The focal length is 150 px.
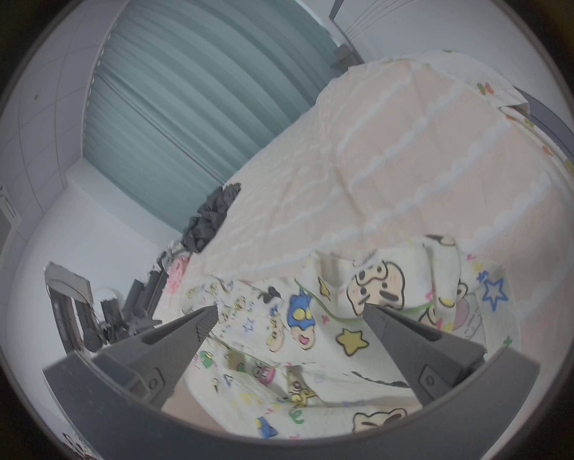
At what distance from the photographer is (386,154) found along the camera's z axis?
175 millimetres

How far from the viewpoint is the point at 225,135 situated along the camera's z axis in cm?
131.2

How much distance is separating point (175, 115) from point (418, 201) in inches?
76.77

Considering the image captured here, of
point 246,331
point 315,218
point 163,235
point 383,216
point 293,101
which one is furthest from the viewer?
point 163,235

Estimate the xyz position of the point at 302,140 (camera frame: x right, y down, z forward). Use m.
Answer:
(0.060, -0.329, 0.521)

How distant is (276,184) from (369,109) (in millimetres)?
322

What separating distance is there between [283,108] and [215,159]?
2.908 feet

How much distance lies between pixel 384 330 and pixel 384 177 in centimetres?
18.1

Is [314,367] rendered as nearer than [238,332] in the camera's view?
Yes

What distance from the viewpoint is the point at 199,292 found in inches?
14.53

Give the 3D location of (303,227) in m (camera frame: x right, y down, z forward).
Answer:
(0.028, -0.005, 0.261)

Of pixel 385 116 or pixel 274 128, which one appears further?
pixel 274 128

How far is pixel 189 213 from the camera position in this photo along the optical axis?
215.0 cm

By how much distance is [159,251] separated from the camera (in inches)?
86.16

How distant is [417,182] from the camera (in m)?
0.141

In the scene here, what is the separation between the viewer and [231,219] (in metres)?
0.623

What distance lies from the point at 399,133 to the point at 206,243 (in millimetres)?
763

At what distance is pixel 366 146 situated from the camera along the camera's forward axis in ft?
0.657

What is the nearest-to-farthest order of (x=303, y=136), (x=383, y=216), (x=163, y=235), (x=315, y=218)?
(x=383, y=216) < (x=315, y=218) < (x=303, y=136) < (x=163, y=235)

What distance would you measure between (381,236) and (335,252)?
0.192 ft

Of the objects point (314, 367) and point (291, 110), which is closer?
point (314, 367)

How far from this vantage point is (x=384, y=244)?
0.150 metres

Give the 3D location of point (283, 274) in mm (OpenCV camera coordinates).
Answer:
(-5, 69, 236)
